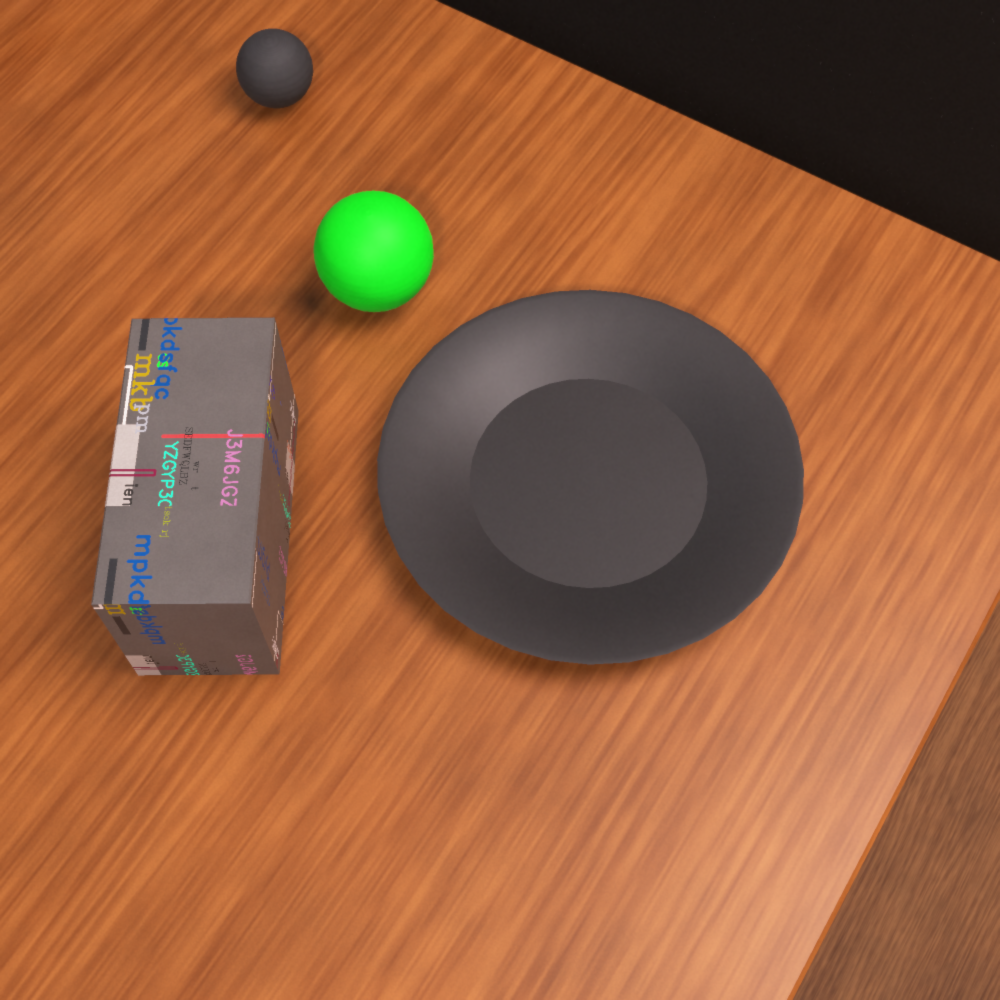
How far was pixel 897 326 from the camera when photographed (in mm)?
683

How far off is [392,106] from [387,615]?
29.2 cm

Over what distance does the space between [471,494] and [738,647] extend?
0.136 m

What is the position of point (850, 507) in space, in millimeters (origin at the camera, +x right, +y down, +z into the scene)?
(158, 3, 638)

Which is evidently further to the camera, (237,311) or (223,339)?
(237,311)

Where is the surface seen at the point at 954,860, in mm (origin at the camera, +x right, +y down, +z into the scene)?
(383, 304, 1191)

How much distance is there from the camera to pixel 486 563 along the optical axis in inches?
24.28

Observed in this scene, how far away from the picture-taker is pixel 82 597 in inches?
24.38

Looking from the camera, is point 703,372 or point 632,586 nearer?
point 632,586

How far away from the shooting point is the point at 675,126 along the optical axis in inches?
29.21

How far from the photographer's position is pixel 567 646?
0.589 m

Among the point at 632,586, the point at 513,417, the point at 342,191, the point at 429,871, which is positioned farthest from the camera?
the point at 342,191

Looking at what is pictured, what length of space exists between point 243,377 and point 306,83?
0.737 feet

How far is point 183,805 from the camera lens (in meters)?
0.576

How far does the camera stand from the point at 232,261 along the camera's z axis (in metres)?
0.703

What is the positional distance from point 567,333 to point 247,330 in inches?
6.21

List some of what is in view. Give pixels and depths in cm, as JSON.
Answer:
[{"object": "ball", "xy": [274, 68], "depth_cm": 71.7}]

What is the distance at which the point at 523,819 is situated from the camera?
0.573 metres
